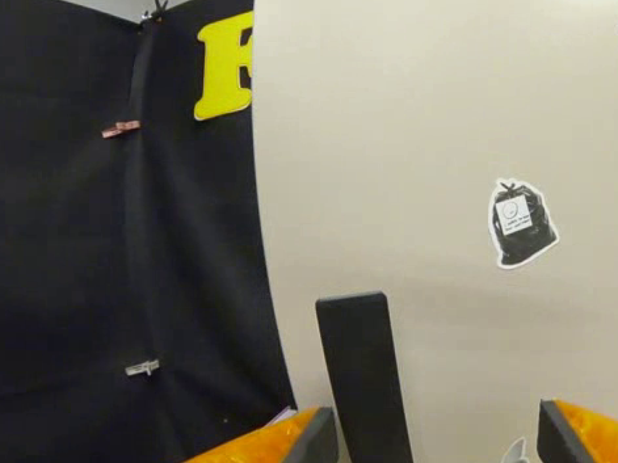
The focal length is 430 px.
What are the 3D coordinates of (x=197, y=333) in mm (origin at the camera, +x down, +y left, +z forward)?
(297, 303, 1077)

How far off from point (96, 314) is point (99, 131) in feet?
1.75

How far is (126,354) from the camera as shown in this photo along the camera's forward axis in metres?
1.02

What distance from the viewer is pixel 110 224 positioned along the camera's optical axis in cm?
106.4

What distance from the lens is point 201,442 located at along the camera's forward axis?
1.06 meters

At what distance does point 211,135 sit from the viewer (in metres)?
1.05

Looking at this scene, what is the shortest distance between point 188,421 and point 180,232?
1.924 ft

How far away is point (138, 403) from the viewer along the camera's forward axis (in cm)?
99.8

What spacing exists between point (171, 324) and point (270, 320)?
0.989ft

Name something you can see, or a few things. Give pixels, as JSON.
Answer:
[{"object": "shoe cabinet", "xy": [491, 175]}, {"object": "black vertical bar handle", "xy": [369, 400]}]

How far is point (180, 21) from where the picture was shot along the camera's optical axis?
1.12 m

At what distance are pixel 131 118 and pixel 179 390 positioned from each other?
0.86 metres

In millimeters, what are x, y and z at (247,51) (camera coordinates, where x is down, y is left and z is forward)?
(-513, 185, 1010)

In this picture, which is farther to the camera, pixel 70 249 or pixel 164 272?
pixel 164 272

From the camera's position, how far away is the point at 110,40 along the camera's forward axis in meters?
1.10

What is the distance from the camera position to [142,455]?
3.092 feet
